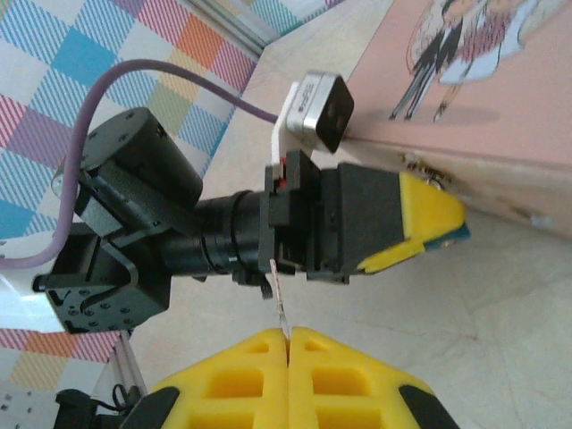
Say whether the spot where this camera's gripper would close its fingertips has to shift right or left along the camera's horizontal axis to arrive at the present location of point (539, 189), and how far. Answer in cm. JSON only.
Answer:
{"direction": "right", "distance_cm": 11.0}

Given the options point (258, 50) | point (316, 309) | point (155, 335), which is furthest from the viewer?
point (258, 50)

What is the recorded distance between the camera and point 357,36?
1.608ft

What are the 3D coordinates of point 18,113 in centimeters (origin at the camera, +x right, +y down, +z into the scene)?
(-48.4, -18.7, 63.8)

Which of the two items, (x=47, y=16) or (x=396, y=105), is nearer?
(x=396, y=105)

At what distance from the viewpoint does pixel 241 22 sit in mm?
810

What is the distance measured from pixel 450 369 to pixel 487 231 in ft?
0.316

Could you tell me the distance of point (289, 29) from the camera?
2.498 ft

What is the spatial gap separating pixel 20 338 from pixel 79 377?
148 mm

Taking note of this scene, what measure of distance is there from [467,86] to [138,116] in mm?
182

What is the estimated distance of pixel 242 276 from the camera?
0.754 feet

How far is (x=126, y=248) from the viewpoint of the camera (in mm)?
228

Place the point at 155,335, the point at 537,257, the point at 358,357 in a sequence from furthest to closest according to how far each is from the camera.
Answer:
the point at 155,335, the point at 537,257, the point at 358,357

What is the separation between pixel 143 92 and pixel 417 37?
0.659 metres

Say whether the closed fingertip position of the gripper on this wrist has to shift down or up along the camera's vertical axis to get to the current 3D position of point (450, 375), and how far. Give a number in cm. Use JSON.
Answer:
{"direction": "down", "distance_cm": 6.7}

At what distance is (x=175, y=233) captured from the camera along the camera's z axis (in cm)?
23.6

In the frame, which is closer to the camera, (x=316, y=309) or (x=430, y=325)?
(x=430, y=325)

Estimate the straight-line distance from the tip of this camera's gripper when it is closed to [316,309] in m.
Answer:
0.253

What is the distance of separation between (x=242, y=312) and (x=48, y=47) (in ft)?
2.039

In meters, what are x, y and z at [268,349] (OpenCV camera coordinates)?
(-0.003, 0.030, 0.080)

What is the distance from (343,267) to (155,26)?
76.6 cm

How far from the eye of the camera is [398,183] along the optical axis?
0.182 metres

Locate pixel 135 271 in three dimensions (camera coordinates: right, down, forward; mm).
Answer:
(-96, 36, 230)

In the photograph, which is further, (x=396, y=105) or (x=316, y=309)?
(x=316, y=309)

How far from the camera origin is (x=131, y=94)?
735mm

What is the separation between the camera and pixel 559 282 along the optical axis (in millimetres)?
198

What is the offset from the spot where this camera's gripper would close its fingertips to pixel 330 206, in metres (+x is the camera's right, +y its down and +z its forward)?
(0.026, -0.041, 0.108)
